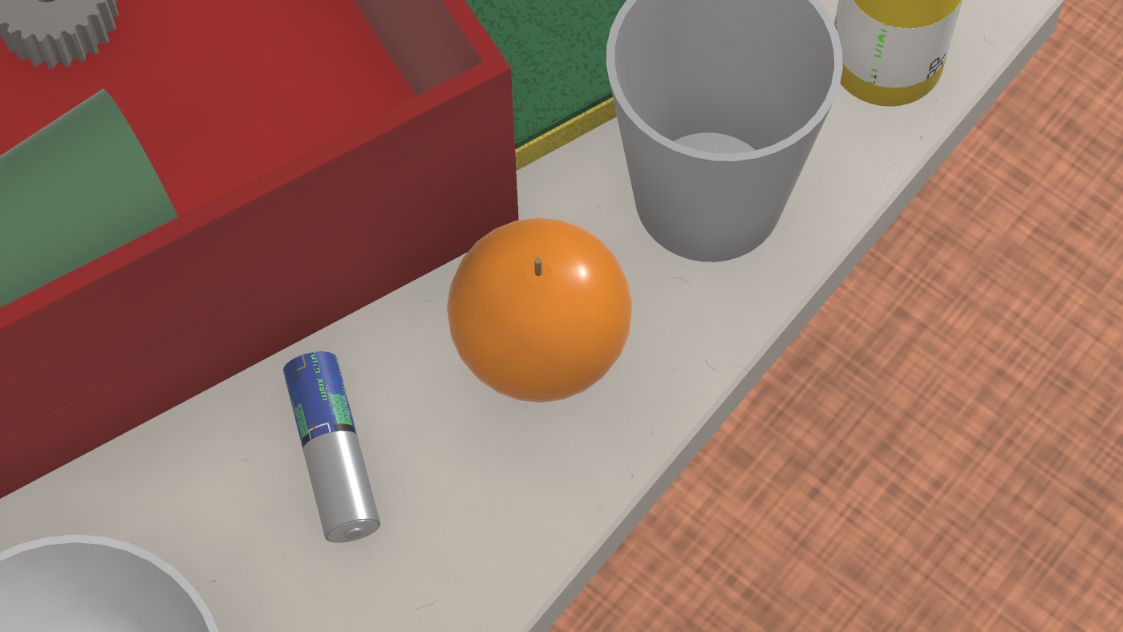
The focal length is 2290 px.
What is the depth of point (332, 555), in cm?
84.9
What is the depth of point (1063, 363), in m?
1.594
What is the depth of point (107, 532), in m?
0.853
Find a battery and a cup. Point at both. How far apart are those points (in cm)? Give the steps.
Battery: at (331, 447), depth ≈ 84.4 cm
Cup: at (719, 106), depth ≈ 90.3 cm
Gap across the image ≈ 19.7 cm
Depth gap = 90.3 - 84.4 = 5.9 cm
Straight-line distance = √(gap across the image² + depth gap²) = √(19.7² + 5.9²) = 20.6 cm
